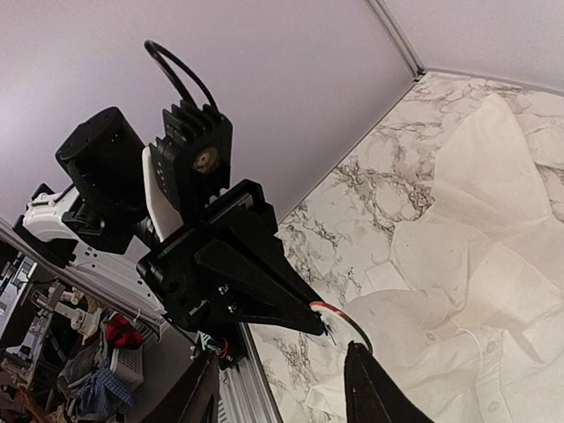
[request] Point (456, 382) nearer to the lens than point (338, 51)?
[reply] yep
[request] Order point (447, 135) and point (436, 308) by distance to the camera: which is closest?
[reply] point (436, 308)
[request] From where this photo was taken, how far away is point (402, 184)?
[reply] 50.8 cm
[request] distance from camera to point (311, 93)?
[reply] 66.9 cm
[request] Quick one: depth of point (171, 362)?
[reply] 65.0 cm
[request] Please determine how far apart point (456, 382) and point (171, 362) are.
[reply] 64.5 cm
